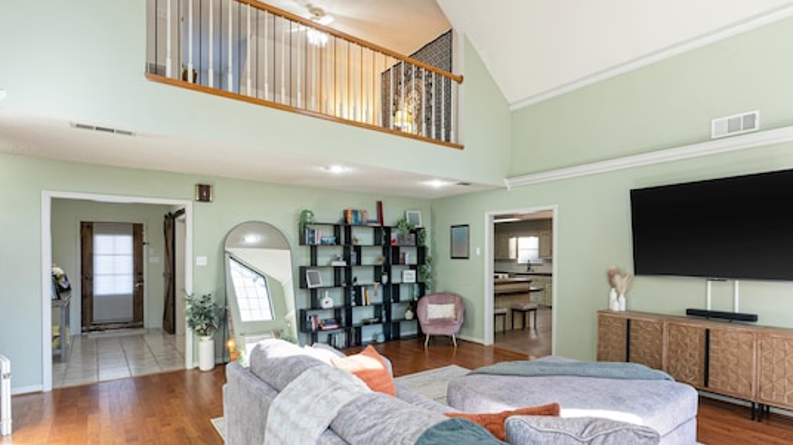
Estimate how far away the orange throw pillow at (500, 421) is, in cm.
147.2
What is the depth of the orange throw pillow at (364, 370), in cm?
216.0
